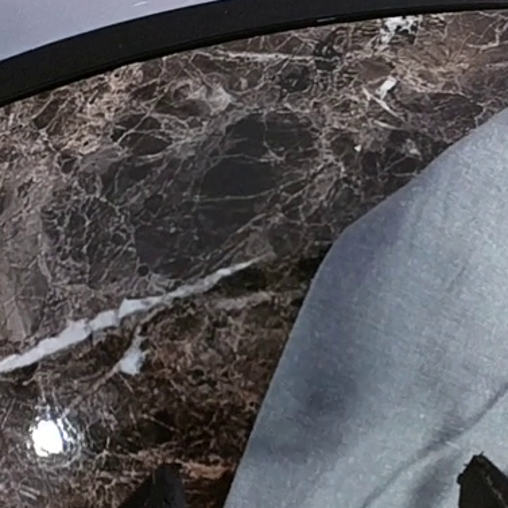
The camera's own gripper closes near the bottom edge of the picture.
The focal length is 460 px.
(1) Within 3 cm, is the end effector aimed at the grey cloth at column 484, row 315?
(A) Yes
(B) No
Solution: (B) No
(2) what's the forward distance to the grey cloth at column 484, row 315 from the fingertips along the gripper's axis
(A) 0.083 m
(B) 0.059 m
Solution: (B) 0.059 m
